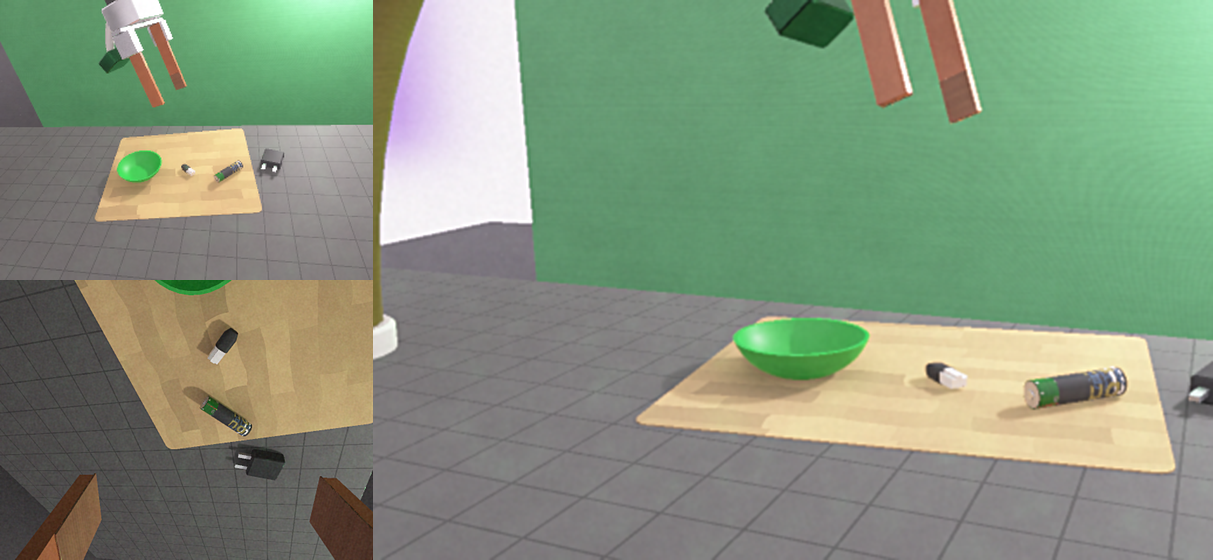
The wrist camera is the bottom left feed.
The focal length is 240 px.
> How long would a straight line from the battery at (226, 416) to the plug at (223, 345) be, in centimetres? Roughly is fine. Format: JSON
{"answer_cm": 8}
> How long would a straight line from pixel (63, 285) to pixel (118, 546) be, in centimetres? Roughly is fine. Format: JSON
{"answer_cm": 62}
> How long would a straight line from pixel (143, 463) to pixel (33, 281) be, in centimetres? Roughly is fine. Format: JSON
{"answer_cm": 27}
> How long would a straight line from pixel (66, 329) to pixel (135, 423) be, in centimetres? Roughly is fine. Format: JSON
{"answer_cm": 14}
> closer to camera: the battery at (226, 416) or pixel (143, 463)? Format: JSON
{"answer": "battery at (226, 416)"}
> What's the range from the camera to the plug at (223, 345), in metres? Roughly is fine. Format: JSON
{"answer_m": 0.23}
